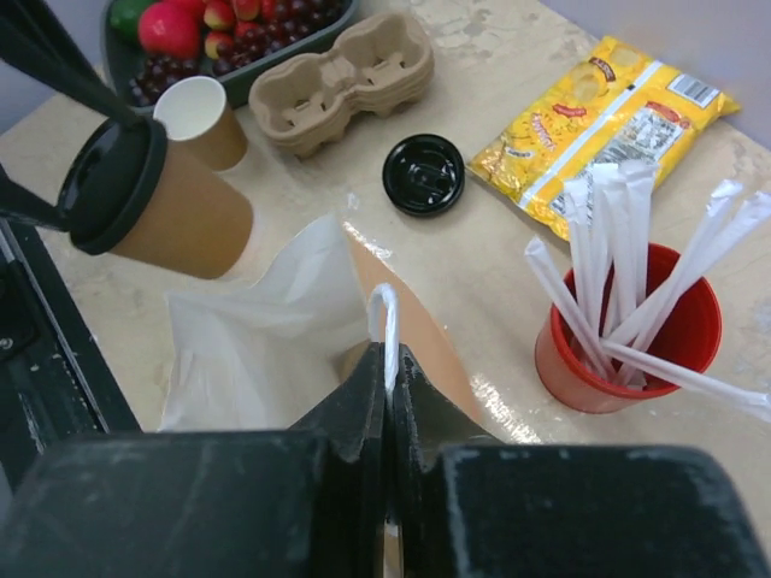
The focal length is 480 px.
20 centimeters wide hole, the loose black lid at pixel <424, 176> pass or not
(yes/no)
Yes
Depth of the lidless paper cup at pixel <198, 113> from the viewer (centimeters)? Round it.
54 centimeters
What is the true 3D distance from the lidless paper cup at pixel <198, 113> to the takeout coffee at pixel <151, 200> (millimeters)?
336 millimeters
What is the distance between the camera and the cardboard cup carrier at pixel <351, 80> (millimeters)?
528 millimeters
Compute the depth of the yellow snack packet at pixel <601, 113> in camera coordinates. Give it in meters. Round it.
0.50 meters
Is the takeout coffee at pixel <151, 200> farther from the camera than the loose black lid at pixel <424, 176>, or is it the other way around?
The loose black lid
